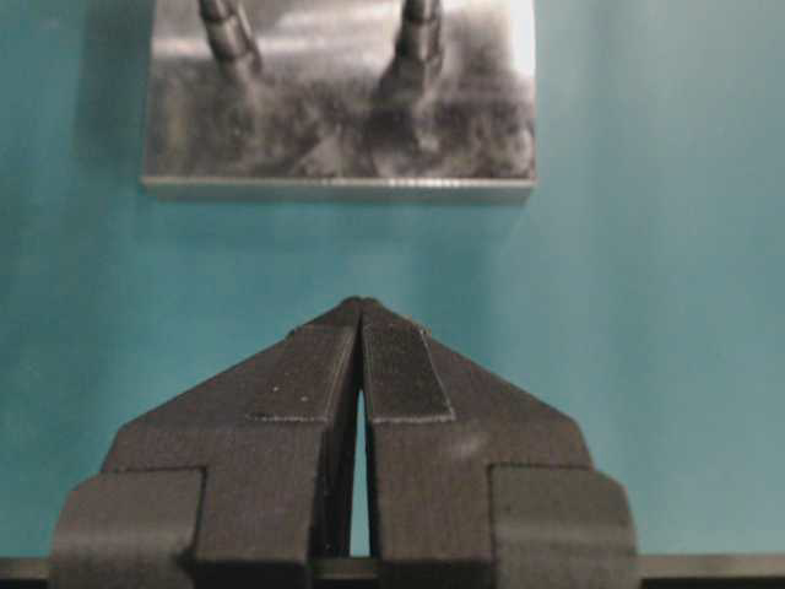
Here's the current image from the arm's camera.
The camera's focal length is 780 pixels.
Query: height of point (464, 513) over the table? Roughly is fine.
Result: 24 cm
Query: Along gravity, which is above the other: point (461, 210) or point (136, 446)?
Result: point (136, 446)
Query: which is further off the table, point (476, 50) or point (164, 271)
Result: point (476, 50)
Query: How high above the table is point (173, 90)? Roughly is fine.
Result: 2 cm
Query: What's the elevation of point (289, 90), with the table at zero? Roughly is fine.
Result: 2 cm
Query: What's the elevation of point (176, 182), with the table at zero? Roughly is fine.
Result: 2 cm
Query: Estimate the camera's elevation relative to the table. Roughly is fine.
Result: 30 cm
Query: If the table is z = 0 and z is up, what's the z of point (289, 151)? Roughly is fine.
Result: 2 cm
